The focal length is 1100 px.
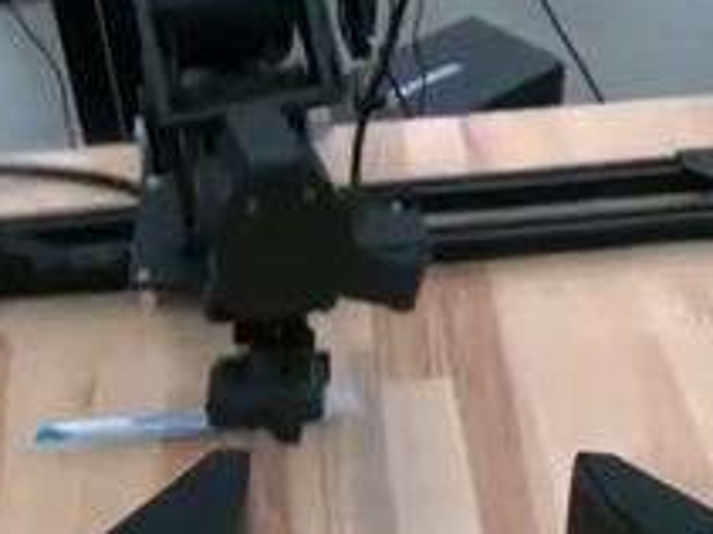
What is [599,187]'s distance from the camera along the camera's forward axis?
2.573ft

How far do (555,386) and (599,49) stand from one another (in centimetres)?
221.2

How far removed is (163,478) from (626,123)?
46.9cm

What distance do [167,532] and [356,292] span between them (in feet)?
1.534

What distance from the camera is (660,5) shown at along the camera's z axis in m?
2.888

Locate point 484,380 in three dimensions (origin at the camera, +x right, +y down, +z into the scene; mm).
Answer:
(77, 69, 664)

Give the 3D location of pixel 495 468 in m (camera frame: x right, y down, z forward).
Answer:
(0.076, 0.112, 0.610)

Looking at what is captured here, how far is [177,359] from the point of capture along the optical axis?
68.8 cm

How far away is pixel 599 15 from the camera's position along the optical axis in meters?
2.872

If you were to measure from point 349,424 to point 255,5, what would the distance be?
0.270 metres

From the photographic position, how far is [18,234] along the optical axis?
75.0 centimetres

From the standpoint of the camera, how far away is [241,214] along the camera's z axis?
0.438m

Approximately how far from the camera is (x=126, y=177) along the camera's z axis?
839 mm

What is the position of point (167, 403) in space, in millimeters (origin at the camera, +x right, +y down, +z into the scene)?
(-116, 83, 659)

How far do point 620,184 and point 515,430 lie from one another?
23.5 cm

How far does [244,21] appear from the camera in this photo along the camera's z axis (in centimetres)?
47.1

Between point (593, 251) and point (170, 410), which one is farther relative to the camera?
point (593, 251)

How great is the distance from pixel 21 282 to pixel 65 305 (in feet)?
0.109

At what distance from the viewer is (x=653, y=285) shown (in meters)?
0.722
